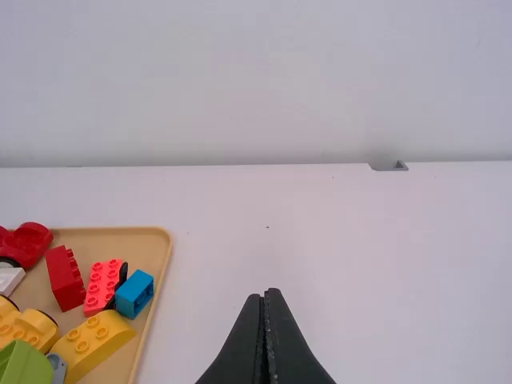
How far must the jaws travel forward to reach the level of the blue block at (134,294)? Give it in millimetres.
~144 mm.
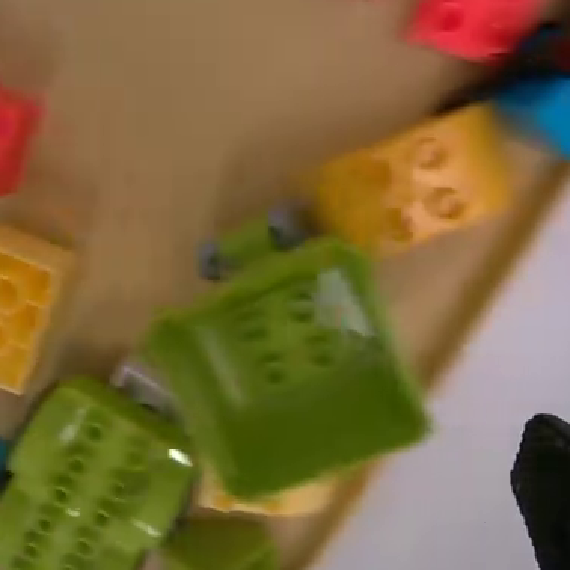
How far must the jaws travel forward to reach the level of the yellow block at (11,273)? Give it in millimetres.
~98 mm.
